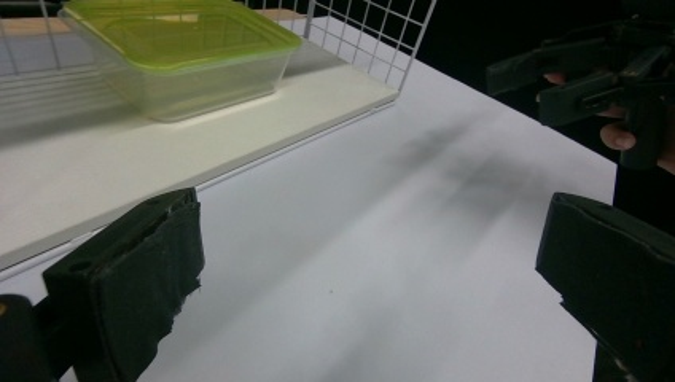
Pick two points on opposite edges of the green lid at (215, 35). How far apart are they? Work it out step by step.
Real size ≈ 14.8 cm
Endpoints: (97, 35), (296, 35)
Apparent size = 296 - 97 = 199 px
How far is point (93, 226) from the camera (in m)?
0.179
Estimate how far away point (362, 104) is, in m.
0.356
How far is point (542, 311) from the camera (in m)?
0.229
